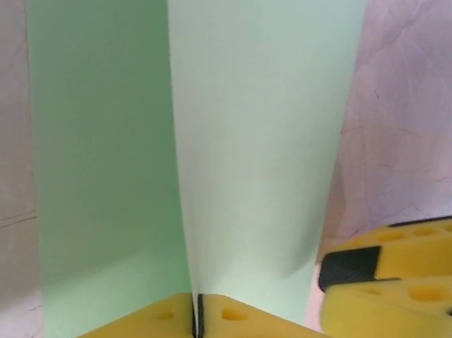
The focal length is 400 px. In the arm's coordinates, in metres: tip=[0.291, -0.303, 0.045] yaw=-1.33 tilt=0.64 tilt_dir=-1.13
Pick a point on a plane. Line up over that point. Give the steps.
Plane: pixel (266, 95)
Where the gripper would land: (142, 264)
Error right in the picture ≈ 0.042 m
Error up in the picture ≈ 0.044 m
Picture right, in the arm's axes = (cos(yaw), sin(yaw)) = (cos(-1.33), sin(-1.33)) = (0.238, -0.971)
Picture up, in the arm's axes = (-sin(yaw), cos(yaw)) = (0.971, 0.238)
Move = error right × picture right + error up × picture up = 0.042 × (0.238, -0.971) + 0.044 × (0.971, 0.238) = (0.053, -0.030) m
Goal = tip + move = (0.291, -0.303) + (0.053, -0.030) = (0.344, -0.333) m
Length of the move = √(0.053² + (-0.030)²) = 0.061 m
Already lined up (within 0.02 m)? 0.061 ≥ 0.02, so no
